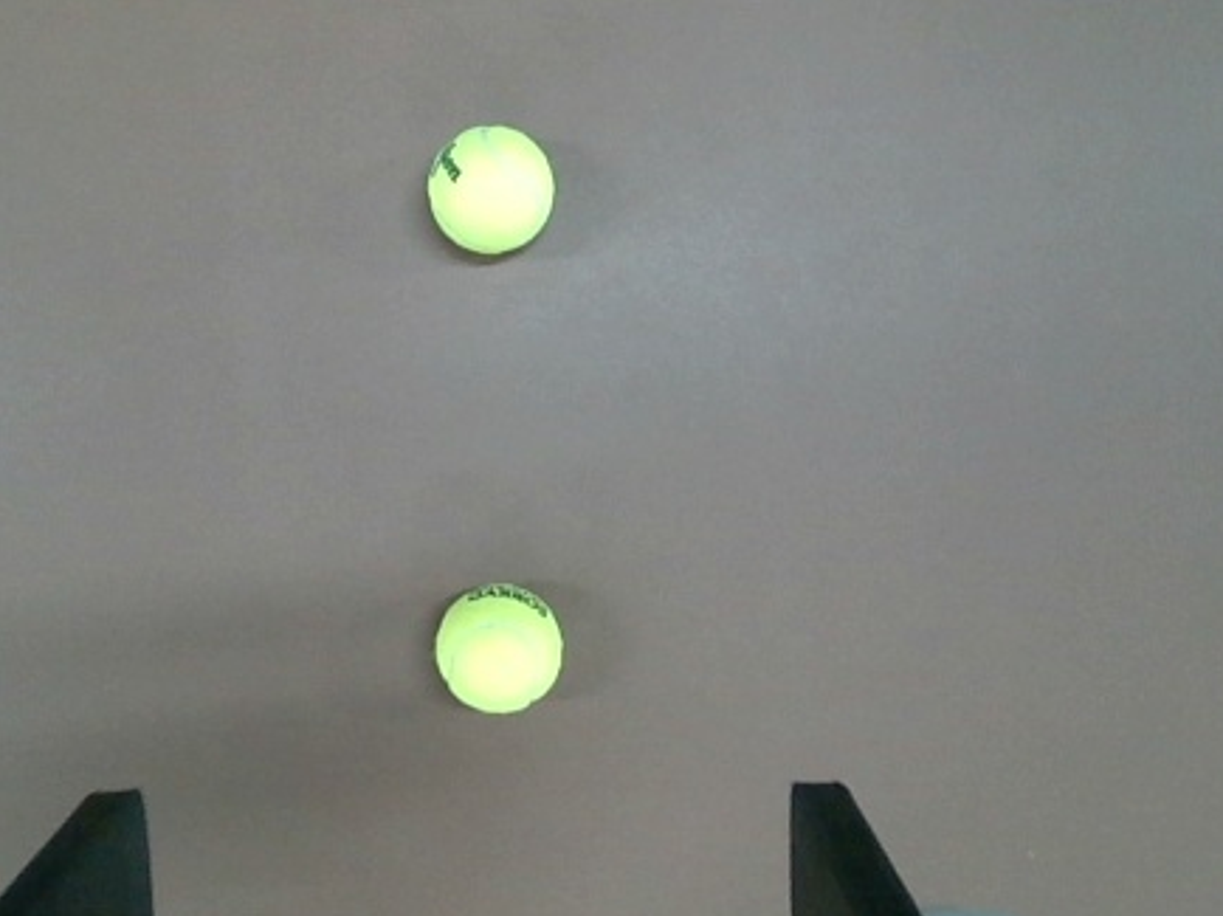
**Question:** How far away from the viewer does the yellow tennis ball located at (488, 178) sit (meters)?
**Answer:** 0.559

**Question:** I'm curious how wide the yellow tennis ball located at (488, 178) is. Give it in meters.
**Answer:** 0.065

